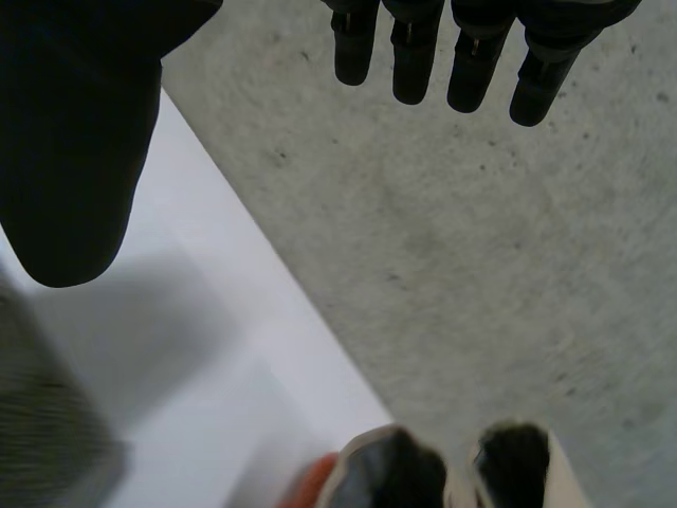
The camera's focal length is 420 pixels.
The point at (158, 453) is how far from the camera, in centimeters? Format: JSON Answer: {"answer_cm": 22.4}
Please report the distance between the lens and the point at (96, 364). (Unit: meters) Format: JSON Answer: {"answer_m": 0.223}
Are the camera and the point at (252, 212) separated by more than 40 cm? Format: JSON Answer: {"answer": true}
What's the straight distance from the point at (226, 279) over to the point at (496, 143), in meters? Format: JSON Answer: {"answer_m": 0.325}
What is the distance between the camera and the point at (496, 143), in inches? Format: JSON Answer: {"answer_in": 18.2}
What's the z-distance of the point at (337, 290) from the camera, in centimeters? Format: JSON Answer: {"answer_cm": 53.0}
